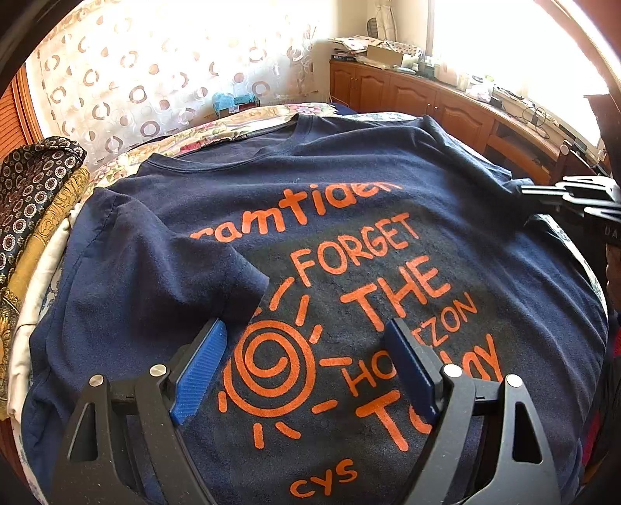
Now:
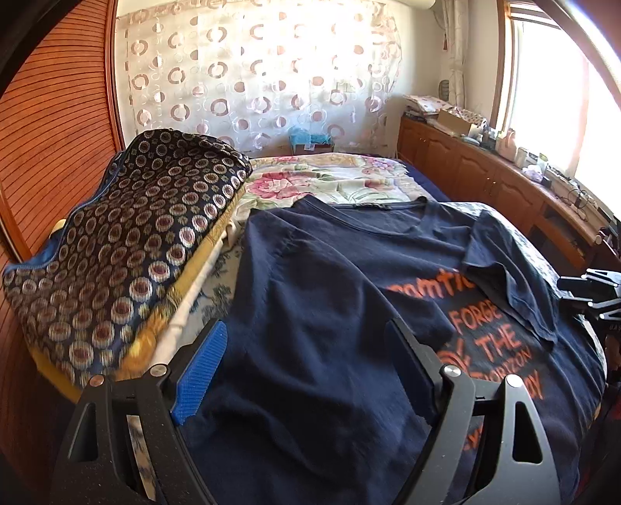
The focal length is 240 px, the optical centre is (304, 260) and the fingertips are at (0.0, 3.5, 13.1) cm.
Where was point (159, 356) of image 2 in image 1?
[15, 354]
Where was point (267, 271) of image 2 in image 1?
[81, 251]
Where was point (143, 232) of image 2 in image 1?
out of view
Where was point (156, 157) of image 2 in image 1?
[12, 177]
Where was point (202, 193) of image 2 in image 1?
[26, 196]
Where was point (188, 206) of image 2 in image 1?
[15, 213]
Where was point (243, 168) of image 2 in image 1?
[72, 154]
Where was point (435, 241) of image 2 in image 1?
[293, 157]
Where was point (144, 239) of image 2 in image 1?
out of view
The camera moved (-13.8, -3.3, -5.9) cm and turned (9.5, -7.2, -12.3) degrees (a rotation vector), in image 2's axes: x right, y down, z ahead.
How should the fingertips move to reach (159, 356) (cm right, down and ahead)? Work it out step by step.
Same point in image 1: (15, 354)
Lens distortion: too large to triangulate
Estimated depth ≈ 14.5 cm
Right of the camera ≈ -10.9 cm
Down from the camera ≈ 7.2 cm
Offset = (right, down, depth) − fingertips = (-10.9, 7.2, 14.5) − (0.0, 3.5, 13.1) = (-10.9, 3.7, 1.4) cm
Between the fingers? no
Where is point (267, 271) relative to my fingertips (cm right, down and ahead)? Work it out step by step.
Same point in image 1: (81, 251)
Lens distortion: too large to triangulate
Estimated depth ≈ 22.7 cm
Right of the camera = (x − centre x) × depth / focal length = (267 − 304) × 22.7 / 240 = -3.5 cm
Down from the camera = (y − centre y) × depth / focal length = (271 − 260) × 22.7 / 240 = 1.0 cm
Offset = (right, down, depth) − fingertips = (-3.5, 1.0, 22.7) − (0.0, 3.5, 13.1) = (-3.5, -2.5, 9.6) cm
Between the fingers? no
